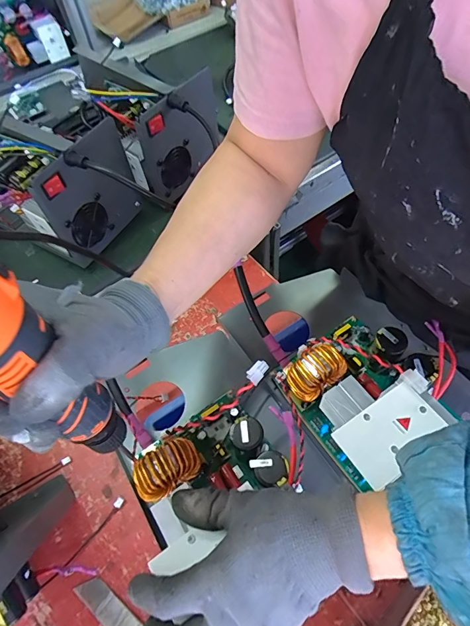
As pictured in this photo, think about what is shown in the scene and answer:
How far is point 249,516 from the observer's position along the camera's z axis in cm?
24.1

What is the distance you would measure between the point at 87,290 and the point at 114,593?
0.40m

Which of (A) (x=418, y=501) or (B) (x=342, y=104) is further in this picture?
(B) (x=342, y=104)

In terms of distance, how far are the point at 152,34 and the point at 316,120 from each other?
900 millimetres

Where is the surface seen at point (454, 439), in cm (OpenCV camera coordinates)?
(12.8, 7.4, 22.0)

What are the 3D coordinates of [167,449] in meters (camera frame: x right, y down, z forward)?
(-0.058, 0.117, 0.323)

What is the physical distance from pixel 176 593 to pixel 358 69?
1.046 feet

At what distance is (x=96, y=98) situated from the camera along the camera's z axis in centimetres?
55.1

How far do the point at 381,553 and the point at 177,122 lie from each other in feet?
1.89

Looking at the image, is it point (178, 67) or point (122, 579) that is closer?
point (122, 579)

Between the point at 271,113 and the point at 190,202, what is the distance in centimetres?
9.2

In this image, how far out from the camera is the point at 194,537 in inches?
10.64

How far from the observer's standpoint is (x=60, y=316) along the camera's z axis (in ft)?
0.64

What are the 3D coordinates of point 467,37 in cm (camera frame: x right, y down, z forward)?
(10.6, -12.5, 17.1)

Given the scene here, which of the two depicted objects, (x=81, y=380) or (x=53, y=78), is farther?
(x=53, y=78)

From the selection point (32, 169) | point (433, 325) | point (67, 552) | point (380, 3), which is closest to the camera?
point (380, 3)

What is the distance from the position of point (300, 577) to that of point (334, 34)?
31.0 centimetres

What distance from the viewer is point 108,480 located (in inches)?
17.77

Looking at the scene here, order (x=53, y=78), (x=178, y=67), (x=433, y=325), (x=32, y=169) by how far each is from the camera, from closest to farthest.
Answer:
(x=433, y=325), (x=32, y=169), (x=53, y=78), (x=178, y=67)

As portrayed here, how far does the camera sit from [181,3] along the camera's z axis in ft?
3.22

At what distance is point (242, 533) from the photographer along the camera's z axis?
0.23 meters

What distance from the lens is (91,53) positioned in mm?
853

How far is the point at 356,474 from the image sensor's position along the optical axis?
345 mm
